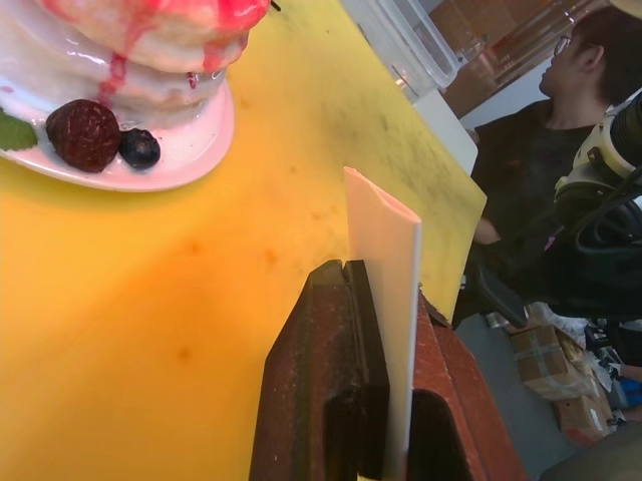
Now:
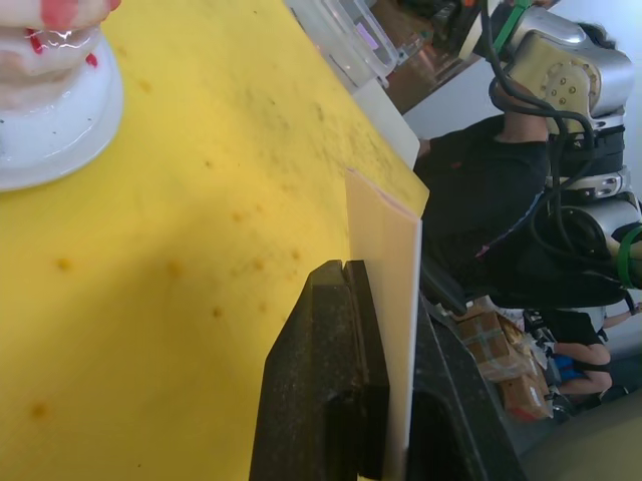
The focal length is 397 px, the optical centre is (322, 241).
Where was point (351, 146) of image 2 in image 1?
[412, 154]
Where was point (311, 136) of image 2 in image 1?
[377, 145]
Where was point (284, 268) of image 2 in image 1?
hidden
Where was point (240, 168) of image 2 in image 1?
[318, 173]
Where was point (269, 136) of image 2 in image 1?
[341, 145]
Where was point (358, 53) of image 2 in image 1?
[420, 65]
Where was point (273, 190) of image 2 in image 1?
[345, 193]
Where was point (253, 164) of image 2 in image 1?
[329, 170]
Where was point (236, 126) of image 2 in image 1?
[314, 137]
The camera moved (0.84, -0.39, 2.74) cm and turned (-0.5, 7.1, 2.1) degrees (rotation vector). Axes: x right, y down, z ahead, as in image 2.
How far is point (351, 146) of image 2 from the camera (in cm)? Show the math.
Match in image 1: (412, 154)
Lens distortion: small
Without the rotation = (412, 154) rotated by (0.5, -7.1, -2.1) degrees = (358, 150)
Shift in x = 358 - 351 = 7 px, too small to triangulate
Depth by eye: about 30.4 cm
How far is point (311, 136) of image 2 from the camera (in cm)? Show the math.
Match in image 1: (377, 145)
Lens distortion: small
Without the rotation = (377, 145) rotated by (0.5, -7.1, -2.1) degrees = (324, 141)
Shift in x = 324 - 311 = 13 px
Pixels from centre = 324 - 322 = 2 px
Depth = (focal length * move right - pixels from centre * move ahead) / shift = (397 * 0.84 - 2 * 2.74) / 13 = (333.48 - 5.48) / 13 = 328 / 13 = 25.2 cm
